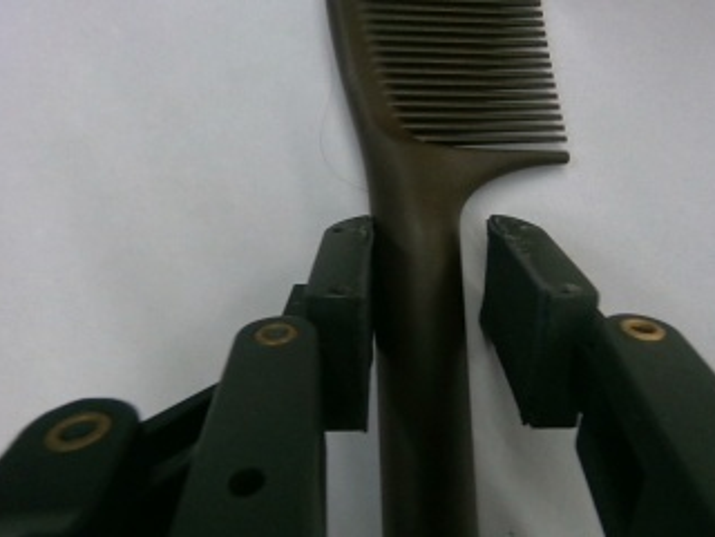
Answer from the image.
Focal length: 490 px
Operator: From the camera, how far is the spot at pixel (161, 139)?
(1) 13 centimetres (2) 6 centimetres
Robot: 1
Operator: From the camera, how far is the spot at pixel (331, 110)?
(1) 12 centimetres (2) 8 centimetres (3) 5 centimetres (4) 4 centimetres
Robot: 1
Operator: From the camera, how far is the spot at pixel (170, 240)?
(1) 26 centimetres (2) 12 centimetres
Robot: 2
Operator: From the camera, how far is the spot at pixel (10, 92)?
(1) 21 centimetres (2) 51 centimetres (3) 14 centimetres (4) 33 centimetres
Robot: 3
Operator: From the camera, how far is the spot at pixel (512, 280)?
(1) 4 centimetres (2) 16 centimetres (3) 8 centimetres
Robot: 3
